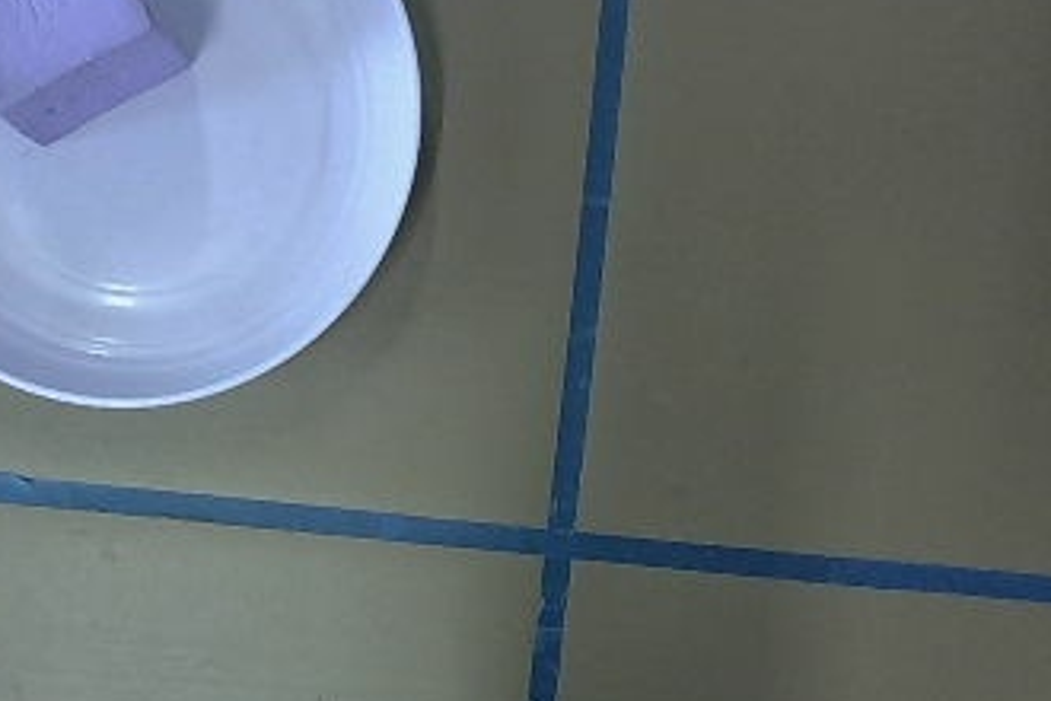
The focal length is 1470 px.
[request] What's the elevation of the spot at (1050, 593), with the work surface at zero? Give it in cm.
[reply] approx. 0.0 centimetres
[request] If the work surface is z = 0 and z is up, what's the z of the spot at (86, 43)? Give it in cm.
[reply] approx. 6.5 centimetres
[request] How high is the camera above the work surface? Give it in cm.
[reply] approx. 52.1 centimetres
